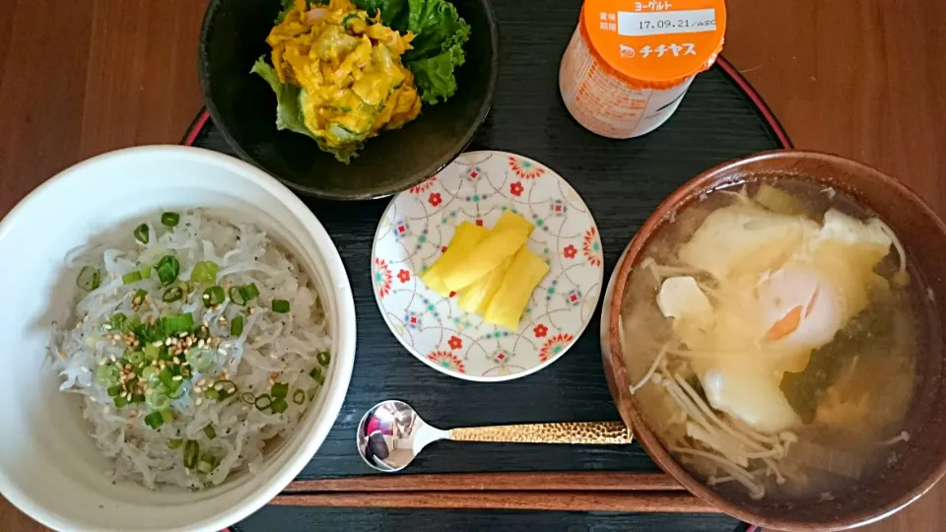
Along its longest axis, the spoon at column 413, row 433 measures 10.9 cm.
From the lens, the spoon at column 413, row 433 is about 43.7 cm away.
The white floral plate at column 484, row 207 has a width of 9.8 cm.
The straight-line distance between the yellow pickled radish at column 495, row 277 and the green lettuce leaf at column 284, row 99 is 11.4 cm.
